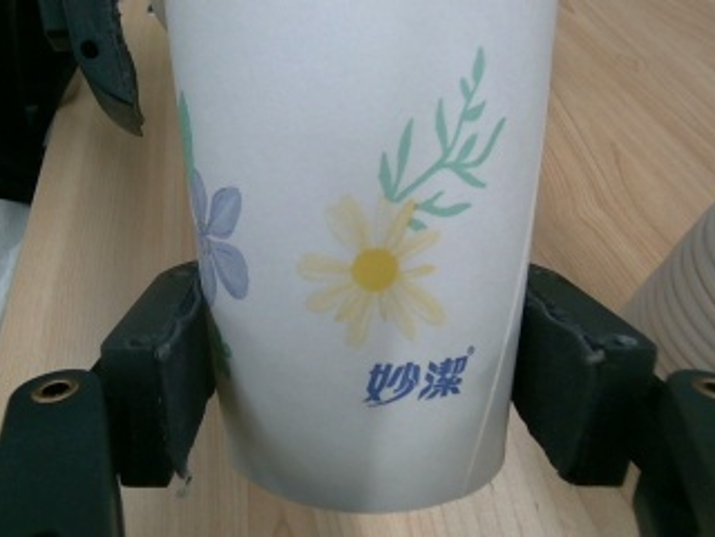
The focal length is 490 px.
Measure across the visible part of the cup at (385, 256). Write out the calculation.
True span ≈ 5.0 cm
Edges: (199, 256), (528, 256)
Span in the image = 528 − 199 = 329 px
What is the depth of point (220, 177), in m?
0.067
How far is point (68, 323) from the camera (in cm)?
23.9
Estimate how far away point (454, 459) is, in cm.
7.7
